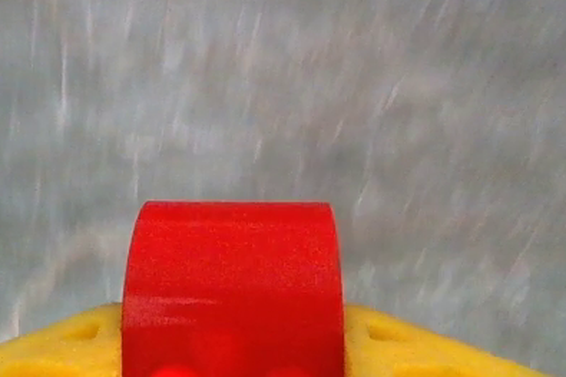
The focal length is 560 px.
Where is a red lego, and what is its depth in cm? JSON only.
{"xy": [234, 320], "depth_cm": 7.6}
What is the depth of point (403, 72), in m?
0.171
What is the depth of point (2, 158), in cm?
18.1
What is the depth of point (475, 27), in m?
0.170
